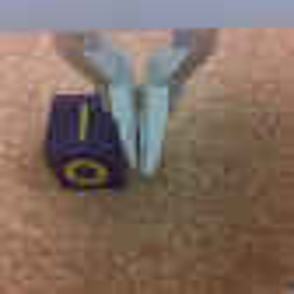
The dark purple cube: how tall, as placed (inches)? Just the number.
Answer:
1.8
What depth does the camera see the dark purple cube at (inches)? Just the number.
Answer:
6.2
